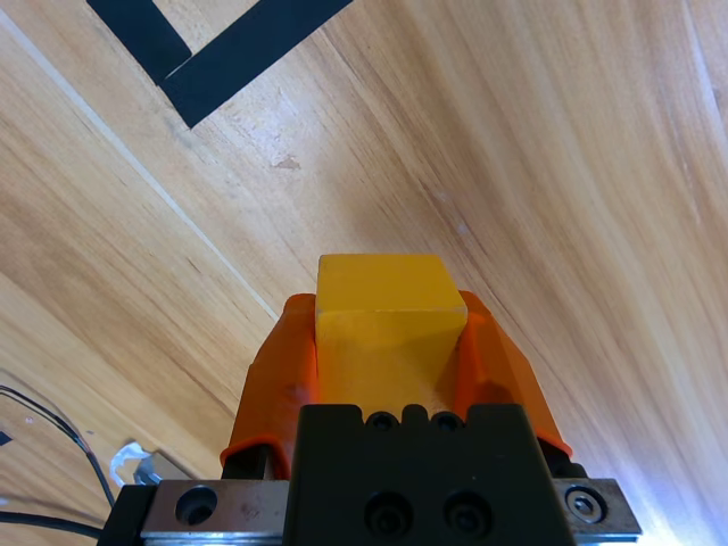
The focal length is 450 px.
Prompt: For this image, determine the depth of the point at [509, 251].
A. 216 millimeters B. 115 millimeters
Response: A

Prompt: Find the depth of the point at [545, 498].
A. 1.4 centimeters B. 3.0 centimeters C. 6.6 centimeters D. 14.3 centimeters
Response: C

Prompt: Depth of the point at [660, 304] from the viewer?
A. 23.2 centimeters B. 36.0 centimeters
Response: A

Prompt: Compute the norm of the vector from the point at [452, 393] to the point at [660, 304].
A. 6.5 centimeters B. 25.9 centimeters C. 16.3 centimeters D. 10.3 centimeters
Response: C

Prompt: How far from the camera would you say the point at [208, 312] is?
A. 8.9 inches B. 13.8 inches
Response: A

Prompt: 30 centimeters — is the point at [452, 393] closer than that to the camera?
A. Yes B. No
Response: A

